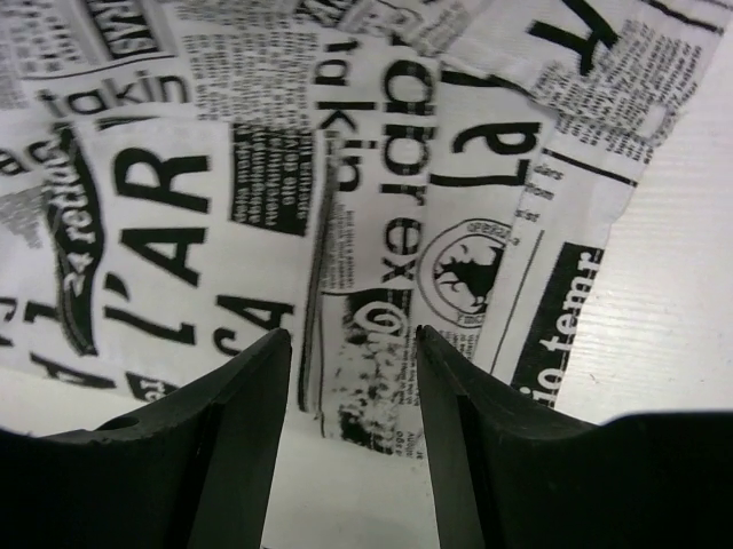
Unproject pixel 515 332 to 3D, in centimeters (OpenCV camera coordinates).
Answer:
(6.5, 2.4, 19.8)

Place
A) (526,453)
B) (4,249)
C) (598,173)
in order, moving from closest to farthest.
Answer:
(526,453) → (598,173) → (4,249)

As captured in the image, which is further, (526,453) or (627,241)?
(627,241)

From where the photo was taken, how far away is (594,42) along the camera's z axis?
5.69 inches

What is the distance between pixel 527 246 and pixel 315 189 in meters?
0.09

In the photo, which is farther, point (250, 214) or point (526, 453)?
point (250, 214)

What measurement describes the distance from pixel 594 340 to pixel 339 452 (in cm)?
14.2

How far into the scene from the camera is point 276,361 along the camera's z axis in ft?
0.41

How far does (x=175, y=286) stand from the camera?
215mm

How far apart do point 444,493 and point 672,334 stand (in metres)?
0.14

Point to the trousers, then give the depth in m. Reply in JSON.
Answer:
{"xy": [344, 172], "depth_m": 0.179}

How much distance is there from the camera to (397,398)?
21.8cm

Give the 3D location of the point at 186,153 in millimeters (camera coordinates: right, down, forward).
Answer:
(-80, -54, 198)

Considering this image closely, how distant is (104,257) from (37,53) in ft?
0.32

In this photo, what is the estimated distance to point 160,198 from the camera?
0.21m

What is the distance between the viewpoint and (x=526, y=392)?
0.20 metres

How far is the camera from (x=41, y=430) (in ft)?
0.96

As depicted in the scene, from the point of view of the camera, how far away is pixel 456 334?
20.3cm
